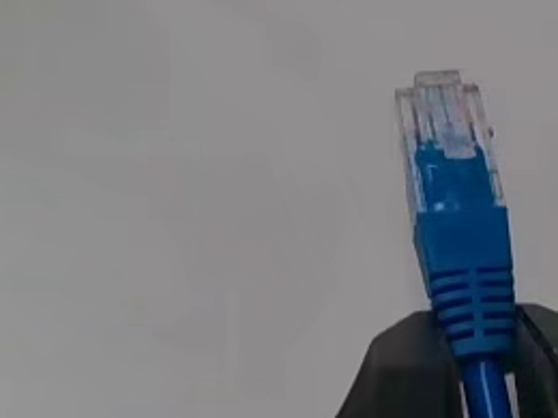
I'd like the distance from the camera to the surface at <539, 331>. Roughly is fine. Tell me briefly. Somewhere near 8 centimeters.
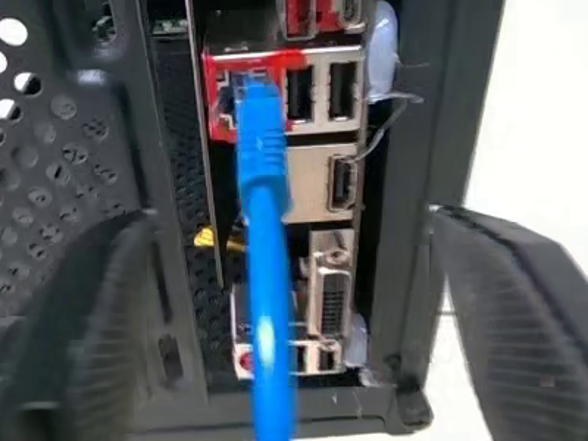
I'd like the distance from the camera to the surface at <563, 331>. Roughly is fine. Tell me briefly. Somewhere near 7 centimeters.
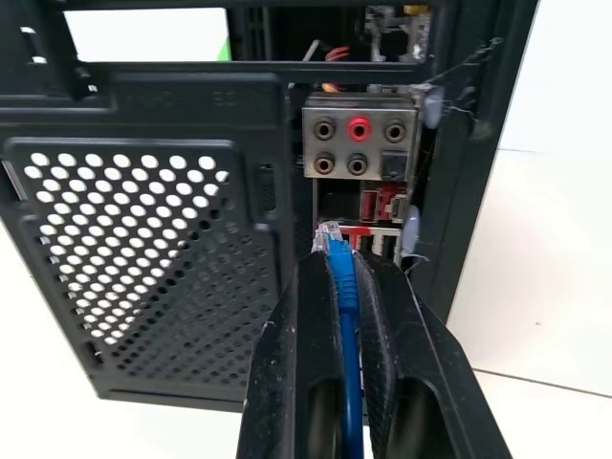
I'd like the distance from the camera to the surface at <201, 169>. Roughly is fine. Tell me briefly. Somewhere near 13 centimeters.
